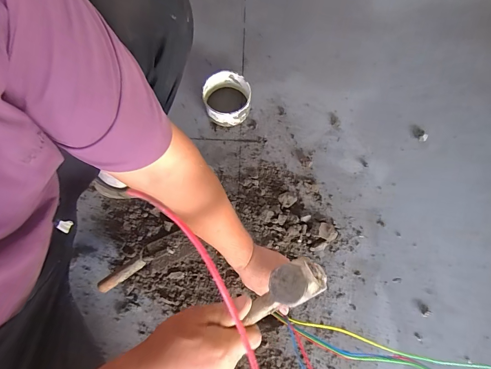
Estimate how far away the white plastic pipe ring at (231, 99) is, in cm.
71.2
